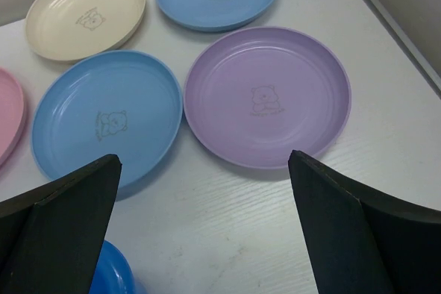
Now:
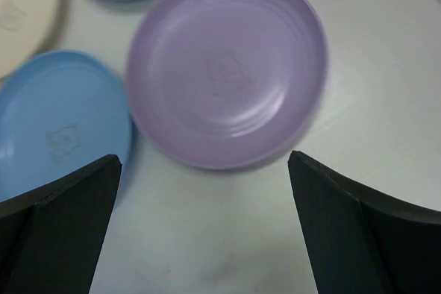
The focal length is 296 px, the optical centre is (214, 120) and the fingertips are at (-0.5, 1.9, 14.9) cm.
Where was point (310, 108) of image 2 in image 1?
[329, 141]
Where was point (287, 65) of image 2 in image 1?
[315, 105]
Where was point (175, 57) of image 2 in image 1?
[227, 80]
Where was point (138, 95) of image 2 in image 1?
[191, 100]
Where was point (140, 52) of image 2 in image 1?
[201, 69]
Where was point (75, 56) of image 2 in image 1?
[145, 58]
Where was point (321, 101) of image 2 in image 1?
[338, 138]
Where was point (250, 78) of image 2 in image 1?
[284, 108]
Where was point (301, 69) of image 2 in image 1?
[326, 110]
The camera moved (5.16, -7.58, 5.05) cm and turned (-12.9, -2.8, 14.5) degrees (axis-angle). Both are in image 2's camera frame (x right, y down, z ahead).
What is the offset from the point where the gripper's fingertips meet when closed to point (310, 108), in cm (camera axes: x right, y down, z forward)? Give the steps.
In image 1: (329, 141)
Lens distortion: small
Corrected for the turn = (329, 141) rotated by (12.9, 2.8, -14.5) degrees = (342, 42)
Shift in y = 42 - 108 = -66 px
Pixels from centre = 42 - 120 = -78 px
Depth = (focal length * move down - pixels from centre * move ahead) / shift = (296 * (-7.58) - (-78) * 5.05) / (-66) = (-2243.68 - (-393.9)) / (-66) = -1849.78 / (-66) = 28.0 cm
Right of the camera = (x - centre x) * depth / focal length = (310 - 214) * 28.0 / 296 = 9.1 cm
Down from the camera = (y - centre y) * depth / focal length = (108 - 120) * 28.0 / 296 = -1.1 cm
Offset = (right, down, depth) - fingertips = (9.1, -1.1, 28.0) - (-0.5, 1.9, 14.9) = (9.6, -3.0, 13.1) cm
Between the fingers? no
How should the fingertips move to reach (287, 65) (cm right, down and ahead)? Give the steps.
In image 1: (315, 105)
Lens distortion: small
Corrected for the turn = (315, 105) rotated by (12.9, 2.8, -14.5) degrees = (320, 7)
Shift in y = 7 - 65 = -58 px
Pixels from centre = 7 - 120 = -113 px
Depth = (focal length * move down - pixels from centre * move ahead) / shift = (296 * (-7.58) - (-113) * 5.05) / (-58) = (-2243.68 - (-570.65)) / (-58) = -1673.03 / (-58) = 28.8 cm
Right of the camera = (x - centre x) * depth / focal length = (287 - 214) * 28.8 / 296 = 7.1 cm
Down from the camera = (y - centre y) * depth / focal length = (65 - 120) * 28.8 / 296 = -5.4 cm
Offset = (right, down, depth) - fingertips = (7.1, -5.4, 28.8) - (-0.5, 1.9, 14.9) = (7.6, -7.3, 13.9) cm
Between the fingers? no
